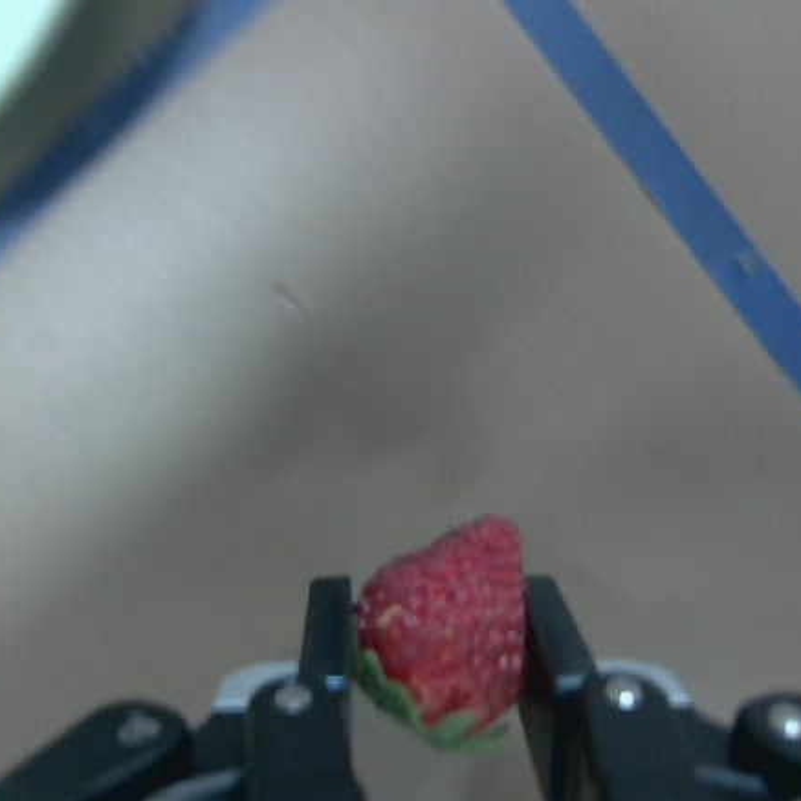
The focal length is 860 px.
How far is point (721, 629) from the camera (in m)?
0.168
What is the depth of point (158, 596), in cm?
17.9
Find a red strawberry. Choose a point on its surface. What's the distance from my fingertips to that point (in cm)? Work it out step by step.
Where the fingertips would meet: at (434, 645), depth ≈ 15.9 cm
Red strawberry: at (440, 613), depth ≈ 13.2 cm
Forward = object depth - fingertip depth = 13.2 - 15.9 = -2.7 cm
Right of the fingertips ≈ -0.1 cm
Down from the fingertips ≈ -1.2 cm
Straight-line distance = sqrt(forward^2 + right^2 + down^2) = sqrt((-2.7)^2 + (-0.1)^2 + (-1.2)^2) = 3.0 cm
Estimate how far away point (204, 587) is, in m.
0.178
